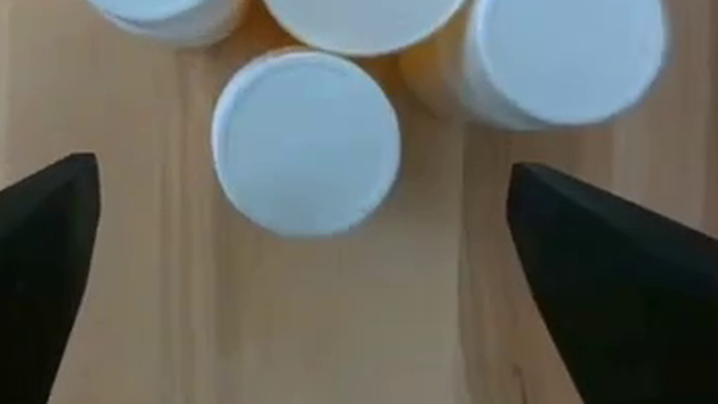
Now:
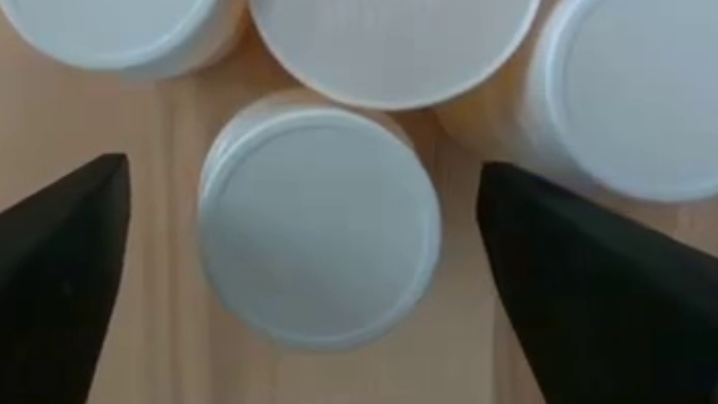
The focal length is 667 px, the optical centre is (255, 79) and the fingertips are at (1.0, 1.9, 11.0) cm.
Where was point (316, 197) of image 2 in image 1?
[304, 119]
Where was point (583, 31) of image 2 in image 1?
out of view
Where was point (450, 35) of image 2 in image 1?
out of view
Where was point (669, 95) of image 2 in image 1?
[570, 44]
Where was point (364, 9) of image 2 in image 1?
out of view
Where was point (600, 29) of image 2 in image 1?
out of view
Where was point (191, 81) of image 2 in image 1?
[202, 54]
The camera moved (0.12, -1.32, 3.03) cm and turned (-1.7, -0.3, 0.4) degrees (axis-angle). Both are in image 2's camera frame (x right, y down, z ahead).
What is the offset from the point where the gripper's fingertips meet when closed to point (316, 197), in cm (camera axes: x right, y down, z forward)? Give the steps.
In image 1: (304, 119)
Lens distortion: small
With the camera's turn undone = (304, 119) rotated by (1.7, 0.3, -0.4) degrees = (308, 99)
Disparity in y = 99 - 197 = -98 px
Pixels from centre = 99 - 79 = 20 px
Depth = (focal length × move down - pixels from centre × move ahead) / disparity = (667 × (-1.32) - 20 × 3.03) / (-98) = (-880.44 - 60.6) / (-98) = -941.04 / (-98) = 9.6 cm
Right of the camera = (x - centre x) × depth / focal length = (316 - 255) × 9.6 / 667 = 0.9 cm
Down from the camera = (y - centre y) × depth / focal length = (197 - 79) × 9.6 / 667 = 1.7 cm
From the fingertips = (right, down, depth) - fingertips = (0.9, 1.7, 9.6) - (1.0, 1.9, 11.0) = (-0.1, -0.2, -1.4) cm
Would closing now pinch that exact spot? yes
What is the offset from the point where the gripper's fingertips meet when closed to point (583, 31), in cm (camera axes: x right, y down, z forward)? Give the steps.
In image 1: out of view, so can't triangulate
Estimated depth ≈ 9.4 cm
Right of the camera = (x - centre x) × depth / focal length = (583 - 255) × 9.4 / 667 = 4.6 cm
Down from the camera = (y - centre y) × depth / focal length = (31 - 79) × 9.4 / 667 = -0.7 cm
From the fingertips = (right, down, depth) - fingertips = (4.6, -0.7, 9.4) - (1.0, 1.9, 11.0) = (3.6, -2.6, -1.6) cm
Would closing now pinch that exact spot? no
